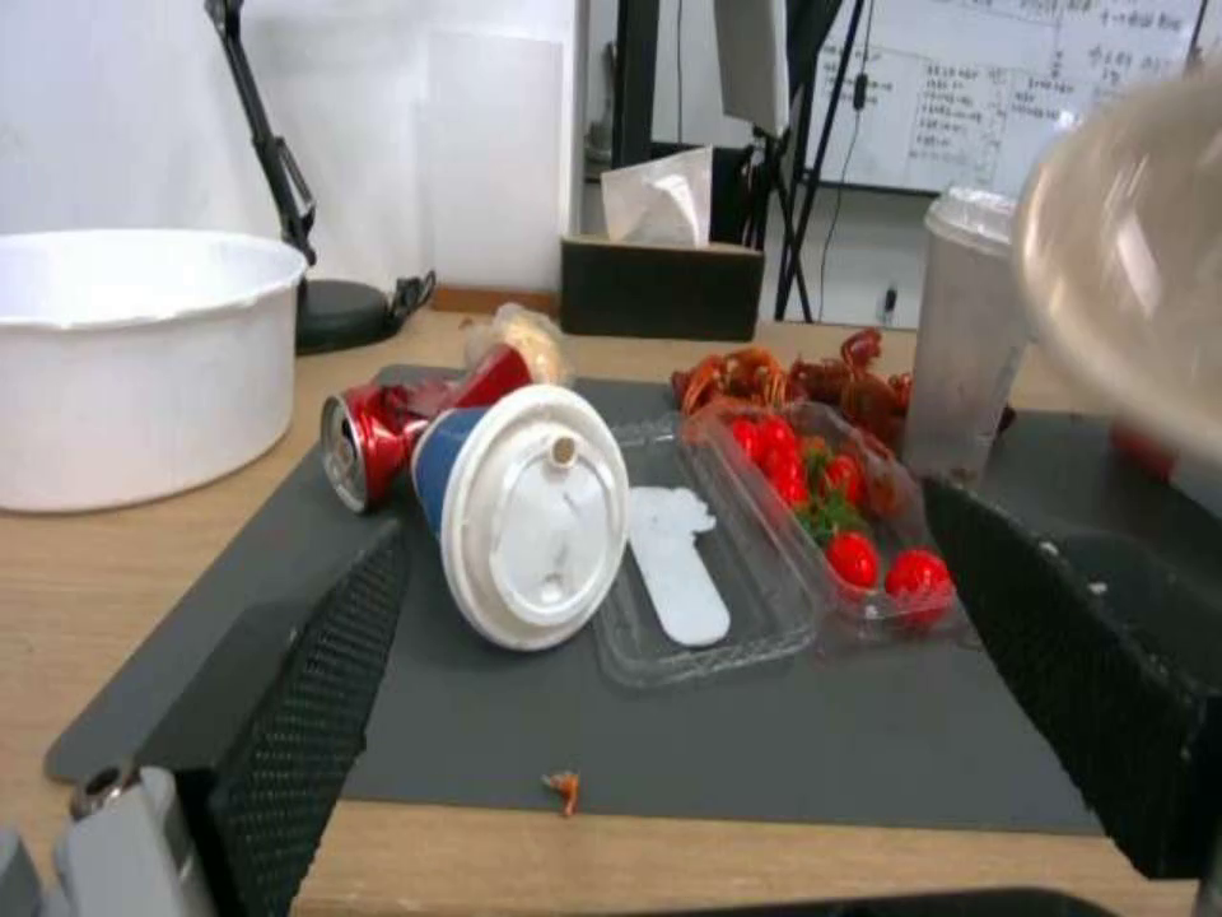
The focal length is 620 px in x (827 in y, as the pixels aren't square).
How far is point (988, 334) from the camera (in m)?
0.416
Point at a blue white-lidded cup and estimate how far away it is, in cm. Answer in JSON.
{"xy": [516, 510], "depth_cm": 26.0}
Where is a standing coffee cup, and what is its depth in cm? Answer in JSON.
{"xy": [969, 338], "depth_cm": 42.1}
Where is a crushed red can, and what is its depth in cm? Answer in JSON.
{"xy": [382, 426], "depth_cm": 35.7}
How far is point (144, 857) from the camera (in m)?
0.059
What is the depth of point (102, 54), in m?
0.701
